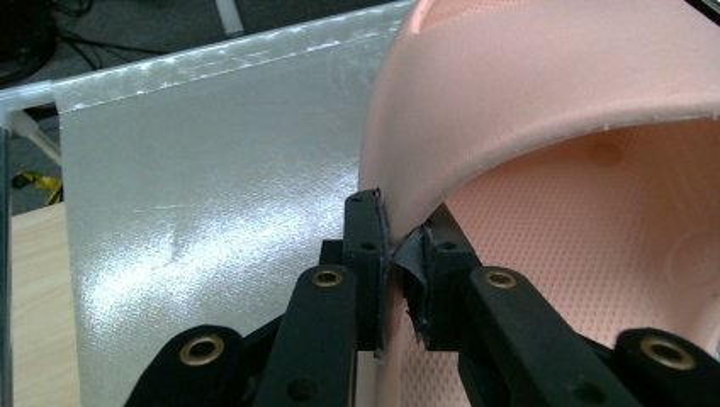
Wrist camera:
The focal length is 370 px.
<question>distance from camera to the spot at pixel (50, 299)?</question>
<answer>13.0 in</answer>
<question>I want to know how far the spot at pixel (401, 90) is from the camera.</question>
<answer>4.3 in</answer>
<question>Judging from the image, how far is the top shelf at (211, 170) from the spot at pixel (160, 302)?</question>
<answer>2.7 in</answer>
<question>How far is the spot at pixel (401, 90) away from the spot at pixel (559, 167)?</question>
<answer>4.0 in</answer>
